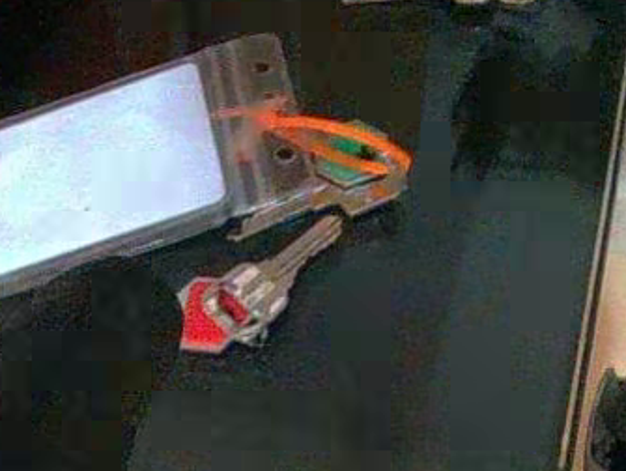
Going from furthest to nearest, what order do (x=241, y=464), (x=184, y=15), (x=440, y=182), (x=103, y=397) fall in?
(x=184, y=15) > (x=440, y=182) > (x=241, y=464) > (x=103, y=397)

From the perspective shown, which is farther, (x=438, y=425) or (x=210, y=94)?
(x=210, y=94)

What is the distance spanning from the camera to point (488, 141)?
0.745ft

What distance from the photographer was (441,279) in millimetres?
210

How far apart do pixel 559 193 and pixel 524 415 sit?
0.066m

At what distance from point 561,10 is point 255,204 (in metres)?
0.122

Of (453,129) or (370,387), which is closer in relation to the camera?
(370,387)

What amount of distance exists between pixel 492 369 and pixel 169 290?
122mm

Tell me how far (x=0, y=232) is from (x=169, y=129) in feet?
0.182

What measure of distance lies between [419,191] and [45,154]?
4.33 inches

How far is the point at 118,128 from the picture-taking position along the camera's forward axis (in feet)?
0.741

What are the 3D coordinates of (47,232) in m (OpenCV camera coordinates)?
(-0.074, -0.001, 0.215)

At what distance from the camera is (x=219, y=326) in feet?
0.671

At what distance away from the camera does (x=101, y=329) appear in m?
0.082

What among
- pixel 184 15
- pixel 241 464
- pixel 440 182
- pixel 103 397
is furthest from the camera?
pixel 184 15

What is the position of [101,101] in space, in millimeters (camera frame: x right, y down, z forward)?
(-63, -40, 231)

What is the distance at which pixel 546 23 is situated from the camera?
24.4 centimetres

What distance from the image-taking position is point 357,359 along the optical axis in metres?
0.202

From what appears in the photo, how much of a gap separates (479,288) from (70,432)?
15.2 cm

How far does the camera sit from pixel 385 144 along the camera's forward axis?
220 mm

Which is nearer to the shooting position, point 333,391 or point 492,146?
point 333,391

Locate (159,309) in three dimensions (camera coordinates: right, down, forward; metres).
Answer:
(-0.019, 0.009, 0.097)

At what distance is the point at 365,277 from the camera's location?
0.694 feet
